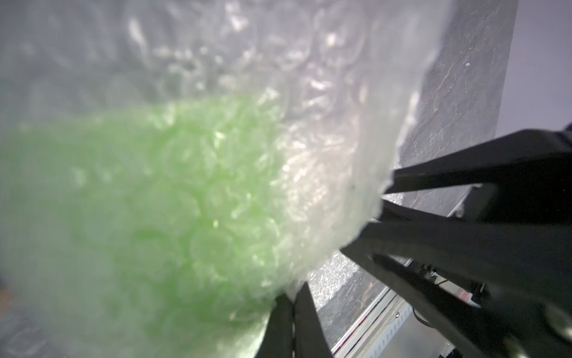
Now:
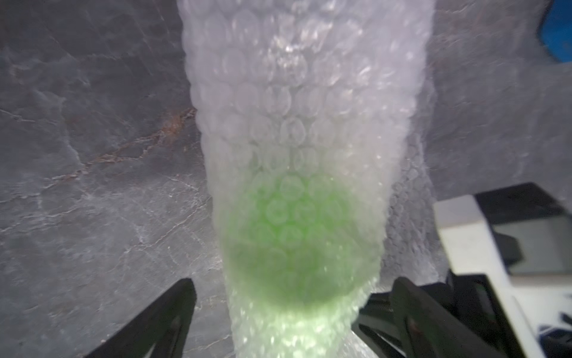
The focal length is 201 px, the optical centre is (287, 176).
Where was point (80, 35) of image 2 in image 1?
out of view
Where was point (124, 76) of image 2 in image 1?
out of view
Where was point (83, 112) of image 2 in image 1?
out of view
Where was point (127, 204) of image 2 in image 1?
out of view
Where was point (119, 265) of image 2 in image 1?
out of view
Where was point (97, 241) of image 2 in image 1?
out of view
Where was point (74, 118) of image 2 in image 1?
out of view
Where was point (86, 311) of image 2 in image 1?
out of view
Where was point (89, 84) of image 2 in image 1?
out of view
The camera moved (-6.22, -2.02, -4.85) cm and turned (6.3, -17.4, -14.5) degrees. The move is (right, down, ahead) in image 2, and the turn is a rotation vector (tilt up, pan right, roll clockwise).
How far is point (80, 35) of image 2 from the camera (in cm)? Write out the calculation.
In image 1: out of view, so can't triangulate
Depth by eye ≈ 11.8 cm
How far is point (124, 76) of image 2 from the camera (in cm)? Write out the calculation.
In image 1: out of view, so can't triangulate
Depth by eye ≈ 12.6 cm
